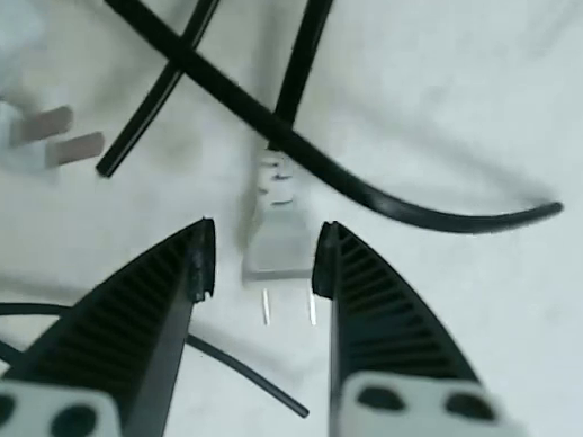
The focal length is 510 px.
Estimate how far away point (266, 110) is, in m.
0.11
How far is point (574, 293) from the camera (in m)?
0.15
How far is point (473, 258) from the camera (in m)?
0.14
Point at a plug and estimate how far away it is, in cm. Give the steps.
Position in the image: (279, 253)
Edge pixels: (248, 239), (309, 237)
Size in pixels = √((309 - 248)² + (239 - 237)²) = 61 px
True size ≈ 1.6 cm
Distance from the camera = focal length × true size / size in pixels = 510 × 1.6 / 61 = 13.4 cm
